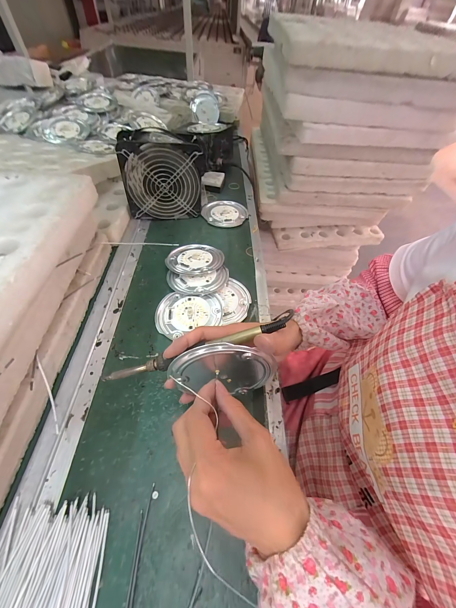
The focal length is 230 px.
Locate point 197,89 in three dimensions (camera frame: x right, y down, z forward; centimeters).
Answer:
(-12.4, -88.2, 95.9)

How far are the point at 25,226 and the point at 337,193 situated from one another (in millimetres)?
662

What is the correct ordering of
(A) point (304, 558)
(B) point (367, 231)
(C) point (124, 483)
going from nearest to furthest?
(A) point (304, 558) < (C) point (124, 483) < (B) point (367, 231)

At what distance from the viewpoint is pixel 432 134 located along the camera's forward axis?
1.650 ft

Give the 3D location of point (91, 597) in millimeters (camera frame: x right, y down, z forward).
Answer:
(-115, 246, 195)

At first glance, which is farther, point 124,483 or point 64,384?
point 64,384

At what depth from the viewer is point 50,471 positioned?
24.2 centimetres

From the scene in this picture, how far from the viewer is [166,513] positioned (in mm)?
231

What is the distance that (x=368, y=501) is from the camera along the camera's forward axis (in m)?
0.269

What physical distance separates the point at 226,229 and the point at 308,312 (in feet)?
1.014

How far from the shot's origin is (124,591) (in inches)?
7.79

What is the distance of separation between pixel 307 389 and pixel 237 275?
0.233 meters

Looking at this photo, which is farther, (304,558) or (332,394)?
(332,394)

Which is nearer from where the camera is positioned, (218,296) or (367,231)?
(218,296)

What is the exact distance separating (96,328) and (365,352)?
0.365m

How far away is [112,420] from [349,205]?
2.403 feet

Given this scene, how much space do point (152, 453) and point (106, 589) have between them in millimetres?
99

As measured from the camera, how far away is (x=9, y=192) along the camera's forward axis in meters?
0.314

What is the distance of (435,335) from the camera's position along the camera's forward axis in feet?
0.622

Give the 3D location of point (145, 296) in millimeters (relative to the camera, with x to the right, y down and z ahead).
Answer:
(-140, -13, 393)

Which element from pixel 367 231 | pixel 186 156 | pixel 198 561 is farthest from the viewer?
pixel 367 231

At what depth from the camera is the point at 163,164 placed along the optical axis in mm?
431

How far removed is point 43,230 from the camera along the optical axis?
0.892 feet
